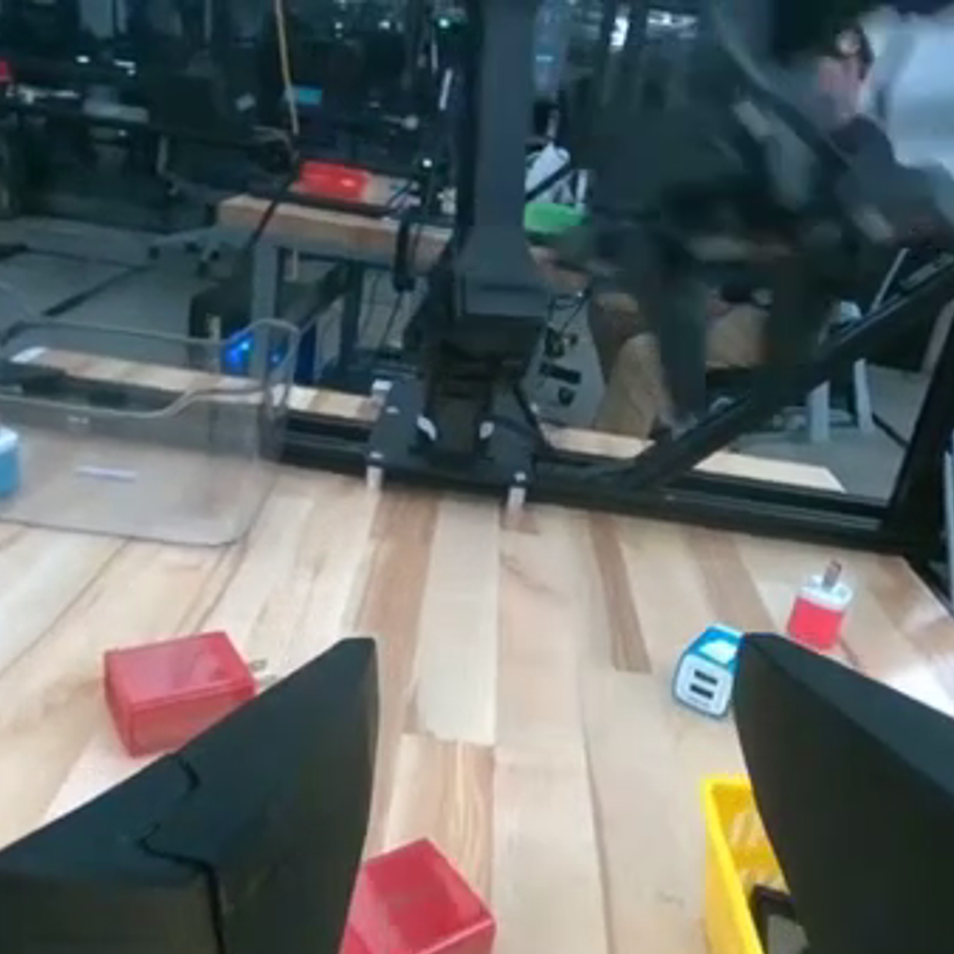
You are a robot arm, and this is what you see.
Q1. Does the end effector have to travel left to line up with the red block at (182, 678)?
A: Yes
B: No
A1. A

Q2. Work out how far the red block at (182, 678) is from the camera's viewpoint.
A: 55.8 inches
B: 24.1 inches
C: 15.8 inches
D: 36.6 inches
A2. C

